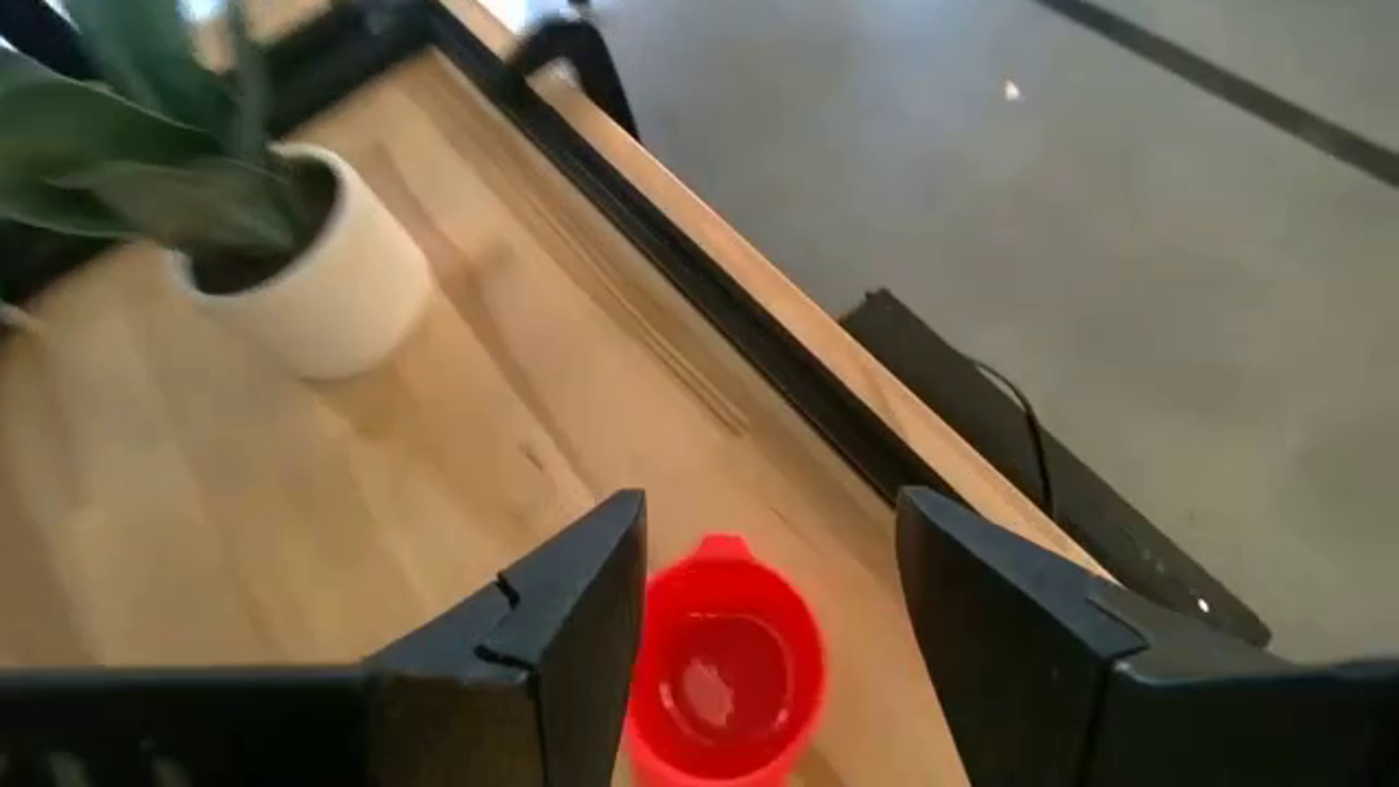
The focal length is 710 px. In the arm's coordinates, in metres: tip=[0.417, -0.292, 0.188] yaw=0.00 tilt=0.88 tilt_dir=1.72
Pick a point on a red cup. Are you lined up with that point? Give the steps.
Red cup: pixel (726, 665)
Where the gripper would land if it went straight down: (821, 661)
Offset right in the picture ≈ -0.039 m
Offset up in the picture ≈ 0.005 m
Picture right, in the arm's axes = (cos(yaw), sin(yaw)) = (cos(0.00), sin(0.00)) = (1.000, 0.000)
Picture up, in the arm's axes = (-sin(yaw), cos(yaw)) = (0.000, 1.000)
Move = offset right * picture right + offset up * picture up = -0.039 * (1.000, 0.000) + 0.005 * (0.000, 1.000) = (-0.039, 0.005) m
New position = tip + move = (0.417, -0.292) + (-0.039, 0.005) = (0.378, -0.287) m
Length of the move = sqrt((-0.039)^2 + 0.005^2) = 0.039 m
Lined up (within 0.02 m)? 0.039 >= 0.02, so no
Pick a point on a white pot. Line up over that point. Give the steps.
White pot: pixel (331, 272)
Where the gripper would land if it went straight down: (821, 661)
Offset right in the picture ≈ -0.215 m
Offset up in the picture ≈ 0.172 m
Picture right, in the arm's axes = (cos(yaw), sin(yaw)) = (cos(0.00), sin(0.00)) = (1.000, 0.000)
Picture up, in the arm's axes = (-sin(yaw), cos(yaw)) = (0.000, 1.000)
Move = offset right * picture right + offset up * picture up = -0.215 * (1.000, 0.000) + 0.172 * (0.000, 1.000) = (-0.215, 0.172) m
New position = tip + move = (0.417, -0.292) + (-0.215, 0.172) = (0.202, -0.120) m
Length of the move = sqrt((-0.215)^2 + 0.172^2) = 0.275 m
Lined up before moving (within 0.02 m)? 0.275 >= 0.02, so no
